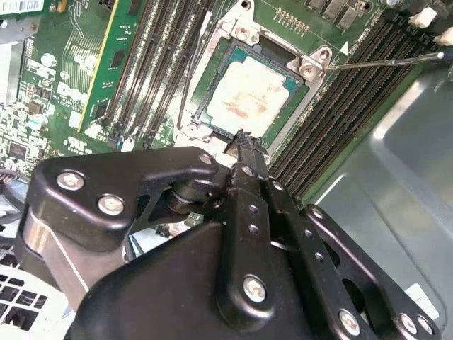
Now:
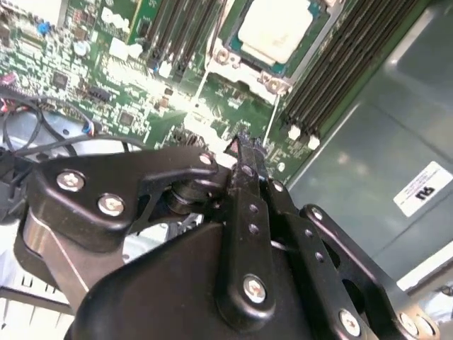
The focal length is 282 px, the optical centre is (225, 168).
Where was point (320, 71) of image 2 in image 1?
[300, 143]
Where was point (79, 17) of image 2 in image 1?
[33, 91]
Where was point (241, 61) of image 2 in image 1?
[213, 134]
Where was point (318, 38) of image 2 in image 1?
[297, 110]
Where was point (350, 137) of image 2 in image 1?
[332, 213]
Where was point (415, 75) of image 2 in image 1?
[402, 159]
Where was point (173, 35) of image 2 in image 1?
[137, 109]
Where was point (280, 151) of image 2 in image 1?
hidden
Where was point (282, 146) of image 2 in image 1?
hidden
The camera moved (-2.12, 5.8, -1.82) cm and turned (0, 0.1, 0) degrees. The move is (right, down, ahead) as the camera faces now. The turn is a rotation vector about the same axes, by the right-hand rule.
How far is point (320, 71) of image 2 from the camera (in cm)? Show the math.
Match in image 1: (300, 143)
Lens distortion: small
Corrected for the turn = (300, 143) rotated by (0, -0.1, 0) degrees = (299, 143)
Disparity in y = 143 - 71 = 72 px
Pixels from centre = 143 - 168 = -25 px
Depth = (focal length * move down - pixels from centre * move ahead) / disparity = (282 * 5.8 - (-25) * (-1.82)) / 72 = (1635.6 - 45.5) / 72 = 1590.1 / 72 = 22.1 cm
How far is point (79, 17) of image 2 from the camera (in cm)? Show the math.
Match in image 1: (33, 91)
Lens distortion: small
Corrected for the turn = (33, 91) rotated by (0, -0.1, 0) degrees = (32, 91)
Disparity in y = 91 - 17 = 74 px
Pixels from centre = 91 - 168 = -77 px
Depth = (focal length * move down - pixels from centre * move ahead) / disparity = (282 * 5.8 - (-77) * (-1.82)) / 74 = (1635.6 - 140.14) / 74 = 1495.46 / 74 = 20.2 cm
